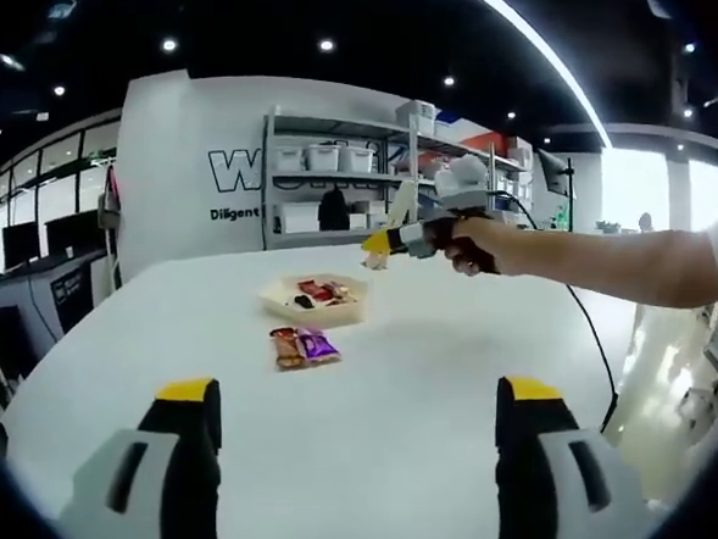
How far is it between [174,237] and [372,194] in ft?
7.45

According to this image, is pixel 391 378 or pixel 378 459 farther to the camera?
pixel 391 378

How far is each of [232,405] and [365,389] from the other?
0.14 m

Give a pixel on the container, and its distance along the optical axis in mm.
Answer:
(315,296), 489 mm

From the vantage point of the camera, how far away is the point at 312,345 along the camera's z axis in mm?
314

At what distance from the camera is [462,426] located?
7.46 inches

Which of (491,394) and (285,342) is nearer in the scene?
(491,394)

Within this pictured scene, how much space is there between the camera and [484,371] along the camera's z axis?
0.884 ft

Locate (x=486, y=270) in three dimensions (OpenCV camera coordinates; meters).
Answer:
(0.168, 0.001, 0.309)

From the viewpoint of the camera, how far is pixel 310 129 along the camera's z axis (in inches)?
94.82

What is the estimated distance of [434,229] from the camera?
0.30 metres

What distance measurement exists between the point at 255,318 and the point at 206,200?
7.696 feet

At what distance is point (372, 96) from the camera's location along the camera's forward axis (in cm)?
282.2

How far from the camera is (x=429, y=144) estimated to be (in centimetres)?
289.1

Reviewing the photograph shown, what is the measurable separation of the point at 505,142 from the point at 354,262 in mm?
4905

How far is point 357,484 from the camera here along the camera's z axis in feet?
0.45

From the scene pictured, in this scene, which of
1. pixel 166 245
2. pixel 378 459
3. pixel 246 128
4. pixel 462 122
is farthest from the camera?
pixel 462 122

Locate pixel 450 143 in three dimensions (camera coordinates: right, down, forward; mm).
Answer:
(1138, -1562, 2780)
